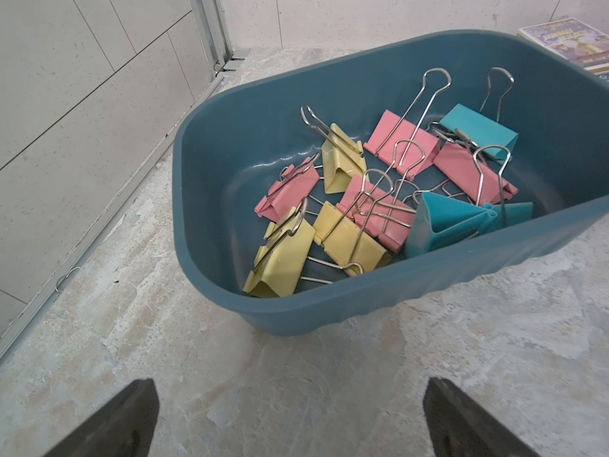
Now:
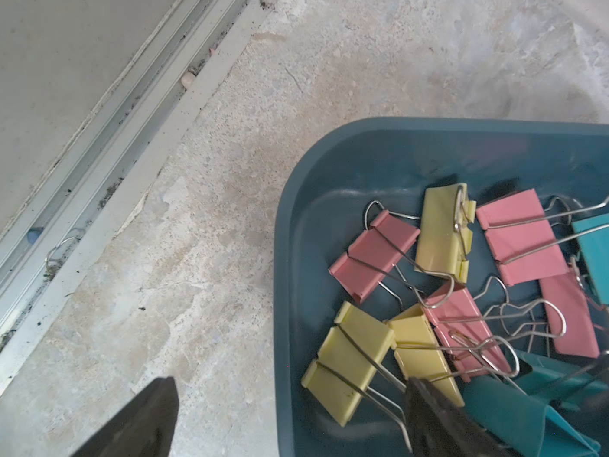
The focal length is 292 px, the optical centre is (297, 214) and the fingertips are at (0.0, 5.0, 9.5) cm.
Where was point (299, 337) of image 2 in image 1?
[239, 261]
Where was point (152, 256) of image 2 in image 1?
[127, 247]
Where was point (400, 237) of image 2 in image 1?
[308, 177]
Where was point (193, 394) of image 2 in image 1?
[153, 335]
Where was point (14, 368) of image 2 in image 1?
[14, 349]
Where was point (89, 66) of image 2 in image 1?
[102, 178]
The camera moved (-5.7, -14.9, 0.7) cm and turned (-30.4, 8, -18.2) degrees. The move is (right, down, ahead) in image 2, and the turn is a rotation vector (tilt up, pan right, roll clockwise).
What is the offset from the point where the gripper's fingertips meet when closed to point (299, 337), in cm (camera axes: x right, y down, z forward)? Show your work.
In image 1: (239, 261)
Lens distortion: small
Without the rotation = (239, 261) rotated by (30.4, -8, 18.2) degrees = (202, 70)
Disparity in y = 70 - 337 = -267 px
Pixels from centre = 70 - 214 = -144 px
Depth = (focal length · move down - pixels from centre · move ahead) / disparity = (292 · (-14.9) - (-144) · 0.7) / (-267) = (-4350.8 - (-100.8)) / (-267) = -4250 / (-267) = 15.9 cm
Right of the camera ≈ 0.1 cm
Down from the camera ≈ 6.3 cm
Offset = (right, down, depth) - fingertips = (0.1, 6.3, 15.9) - (0.0, 5.0, 9.5) = (0.1, 1.3, 6.4) cm
If I closed now, would that point be between the fingertips? no
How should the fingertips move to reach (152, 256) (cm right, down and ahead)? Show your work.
In image 1: (127, 247)
Lens distortion: small
Without the rotation = (127, 247) rotated by (30.4, -8, 18.2) degrees = (61, -1)
Disparity in y = -1 - 256 = -257 px
Pixels from centre = -1 - 214 = -215 px
Depth = (focal length · move down - pixels from centre · move ahead) / disparity = (292 · (-14.9) - (-215) · 0.7) / (-257) = (-4350.8 - (-150.5)) / (-257) = -4200.3 / (-257) = 16.3 cm
Right of the camera = (x - centre x) · depth / focal length = (152 - 297) · 16.3 / 292 = -8.1 cm
Down from the camera = (y - centre y) · depth / focal length = (256 - 214) · 16.3 / 292 = 2.3 cm
Offset = (right, down, depth) - fingertips = (-8.1, 2.3, 16.3) - (0.0, 5.0, 9.5) = (-8.1, -2.7, 6.8) cm
If I closed now, would that point be between the fingertips? no
